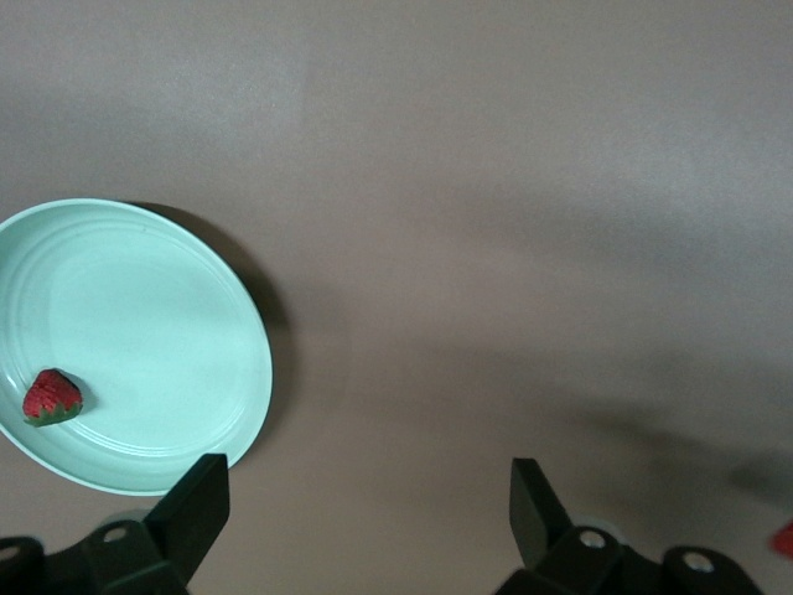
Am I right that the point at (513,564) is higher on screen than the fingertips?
No.
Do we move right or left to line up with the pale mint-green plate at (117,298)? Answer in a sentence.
Horizontally, the pale mint-green plate at (117,298) is offset from the gripper to the left.
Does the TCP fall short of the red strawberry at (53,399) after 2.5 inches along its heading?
Yes.
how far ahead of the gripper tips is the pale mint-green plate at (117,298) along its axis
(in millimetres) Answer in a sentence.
Along where the gripper points, the separation between its tips and the pale mint-green plate at (117,298) is 146 millimetres.
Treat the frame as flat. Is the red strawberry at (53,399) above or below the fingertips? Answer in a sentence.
The red strawberry at (53,399) appears above the fingertips in the frame.
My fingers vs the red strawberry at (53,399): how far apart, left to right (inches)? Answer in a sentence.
The sideways correction needed to align the end effector with the red strawberry at (53,399) is 8.4 inches left.
